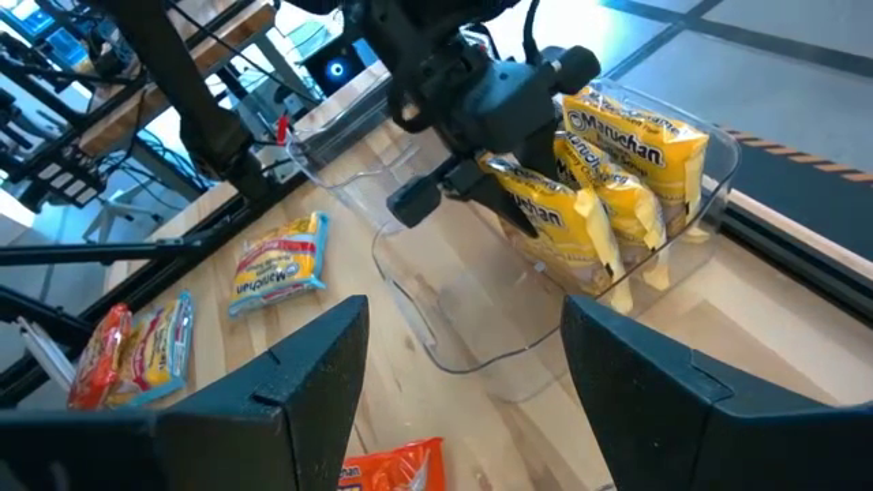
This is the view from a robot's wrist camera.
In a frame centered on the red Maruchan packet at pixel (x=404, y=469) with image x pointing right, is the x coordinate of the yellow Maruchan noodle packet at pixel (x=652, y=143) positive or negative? Positive.
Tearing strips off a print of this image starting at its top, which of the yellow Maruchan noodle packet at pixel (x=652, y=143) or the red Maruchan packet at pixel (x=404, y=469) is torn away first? The yellow Maruchan noodle packet.
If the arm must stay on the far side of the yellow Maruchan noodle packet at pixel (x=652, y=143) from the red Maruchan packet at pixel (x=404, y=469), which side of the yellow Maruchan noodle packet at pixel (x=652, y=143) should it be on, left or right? Right.
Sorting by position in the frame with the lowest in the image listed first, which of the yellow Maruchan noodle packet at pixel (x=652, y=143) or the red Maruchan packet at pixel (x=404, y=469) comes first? The red Maruchan packet.
